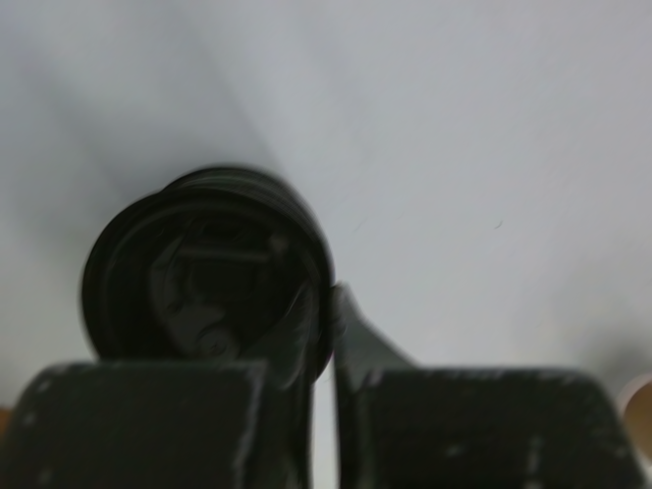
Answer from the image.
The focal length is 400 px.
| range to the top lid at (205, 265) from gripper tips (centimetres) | 5 |
